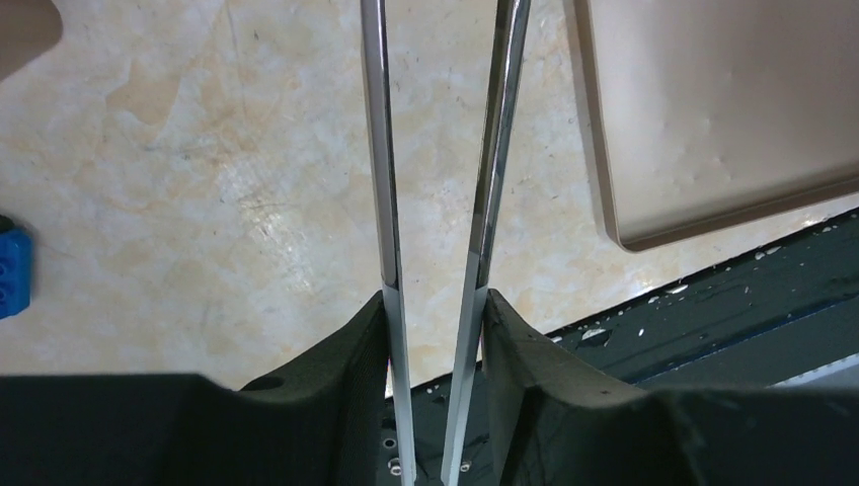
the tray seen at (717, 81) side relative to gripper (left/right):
right
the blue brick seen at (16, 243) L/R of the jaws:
left
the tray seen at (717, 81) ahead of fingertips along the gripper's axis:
0.152 metres
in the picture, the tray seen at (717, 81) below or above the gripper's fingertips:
above
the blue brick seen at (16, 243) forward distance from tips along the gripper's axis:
0.074 metres
